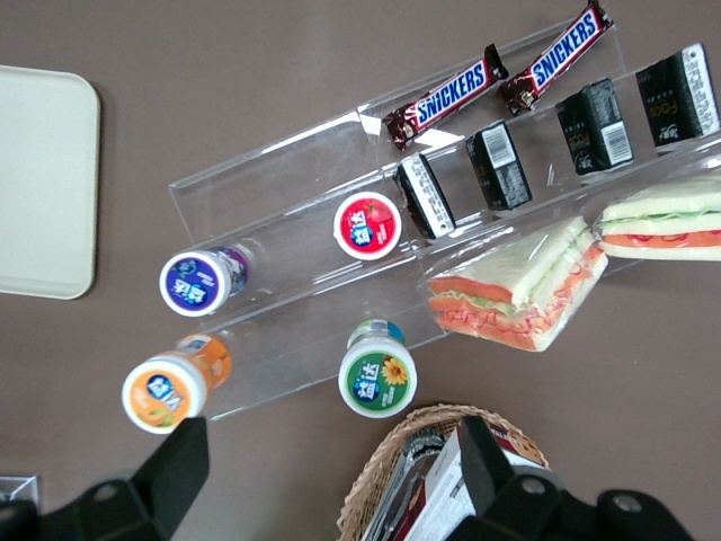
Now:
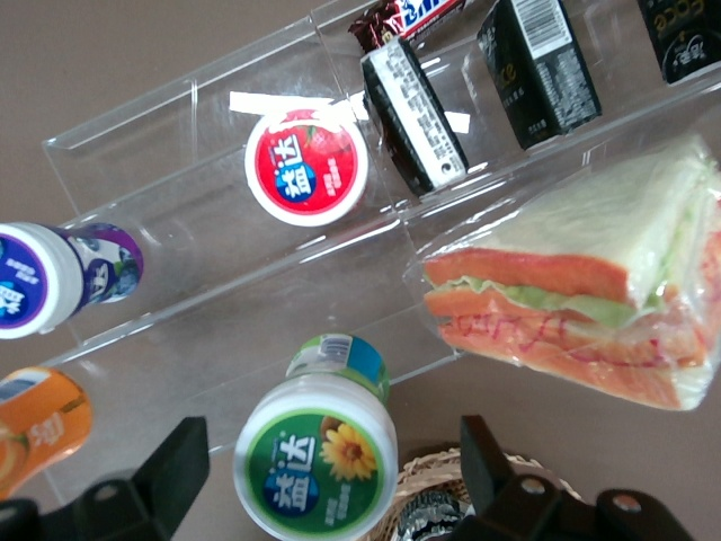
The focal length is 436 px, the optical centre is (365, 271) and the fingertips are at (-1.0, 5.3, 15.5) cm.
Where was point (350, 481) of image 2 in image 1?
[394, 385]
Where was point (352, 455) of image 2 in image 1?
[396, 373]
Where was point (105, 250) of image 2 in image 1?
[233, 265]
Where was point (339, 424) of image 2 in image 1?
[391, 358]
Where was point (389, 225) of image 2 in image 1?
[409, 258]
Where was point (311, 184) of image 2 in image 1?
[370, 237]
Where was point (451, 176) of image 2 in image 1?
[445, 231]
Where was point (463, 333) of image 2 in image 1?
[449, 319]
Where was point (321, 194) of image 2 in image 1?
[375, 243]
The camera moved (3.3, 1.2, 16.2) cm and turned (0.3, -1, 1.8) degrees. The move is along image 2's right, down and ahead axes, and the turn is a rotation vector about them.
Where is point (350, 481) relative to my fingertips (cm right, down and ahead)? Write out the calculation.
In image 1: (394, 385)
Lens distortion: small
Corrected for the turn = (394, 385) rotated by (-0.3, 1, -1.8) degrees = (405, 387)
Shift in y = 387 - 481 = -94 px
Pixels from centre = 387 - 271 = 116 px
Depth = (focal length × move down - pixels from centre × move ahead) / shift = (436 × 1.2 - 116 × 16.2) / (-94) = (523.2 - 1879.2) / (-94) = -1356 / (-94) = 14.4 cm
Right of the camera = (x - centre x) × depth / focal length = (350 - 365) × 14.4 / 436 = -0.5 cm
Down from the camera = (y - centre y) × depth / focal length = (481 - 271) × 14.4 / 436 = 6.9 cm
From the fingertips = (right, down, depth) - fingertips = (-0.5, 6.9, 14.4) - (-1.0, 5.3, 15.5) = (0.5, 1.6, -1.1) cm
If I closed now, would that point be between the fingertips? maybe
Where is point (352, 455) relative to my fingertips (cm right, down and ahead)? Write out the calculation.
In image 1: (396, 373)
Lens distortion: small
Corrected for the turn = (396, 373) rotated by (-0.3, 1, -1.8) degrees = (407, 374)
Shift in y = 374 - 455 = -81 px
Pixels from centre = 374 - 271 = 103 px
Depth = (focal length × move down - pixels from centre × move ahead) / shift = (436 × 1.2 - 103 × 16.2) / (-81) = (523.2 - 1668.6) / (-81) = -1145.4 / (-81) = 14.1 cm
Right of the camera = (x - centre x) × depth / focal length = (352 - 365) × 14.1 / 436 = -0.4 cm
Down from the camera = (y - centre y) × depth / focal length = (455 - 271) × 14.1 / 436 = 6.0 cm
From the fingertips = (right, down, depth) - fingertips = (-0.4, 6.0, 14.1) - (-1.0, 5.3, 15.5) = (0.6, 0.7, -1.4) cm
If I closed now, would that point be between the fingertips? yes
